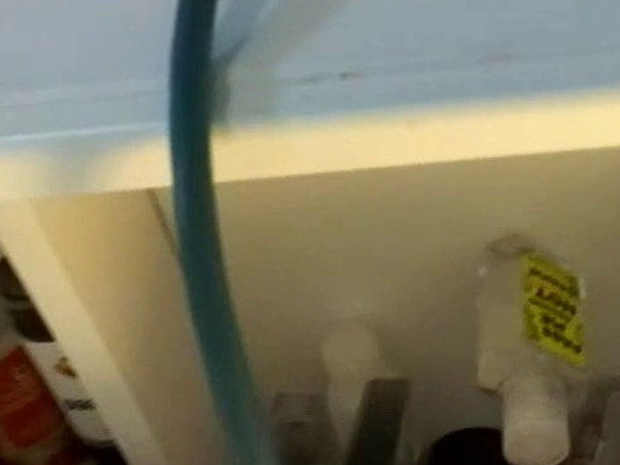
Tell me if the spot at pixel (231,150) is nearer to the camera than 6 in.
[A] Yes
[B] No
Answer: [B] No
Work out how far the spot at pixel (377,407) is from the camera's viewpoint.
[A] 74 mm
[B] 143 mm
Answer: [B] 143 mm
